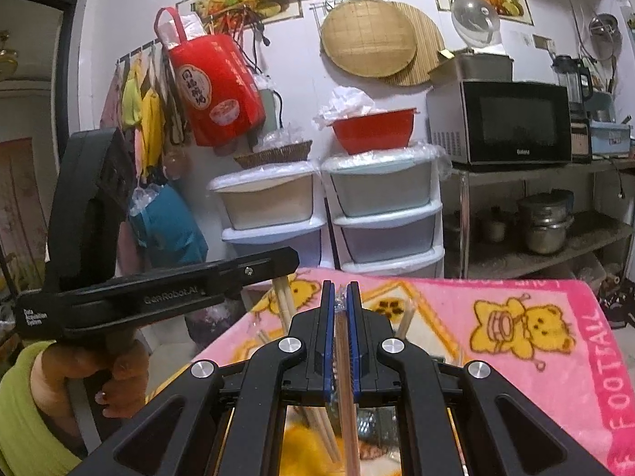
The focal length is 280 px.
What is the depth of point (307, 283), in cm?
73.0
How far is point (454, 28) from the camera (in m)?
0.950
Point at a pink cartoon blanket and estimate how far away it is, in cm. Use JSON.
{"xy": [546, 334], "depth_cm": 37.5}
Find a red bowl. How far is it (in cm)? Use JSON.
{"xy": [383, 130], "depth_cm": 78.0}
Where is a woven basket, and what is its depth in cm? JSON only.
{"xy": [290, 153], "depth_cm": 82.1}
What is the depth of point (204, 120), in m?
0.843
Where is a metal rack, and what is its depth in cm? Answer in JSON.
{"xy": [505, 260], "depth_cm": 91.9}
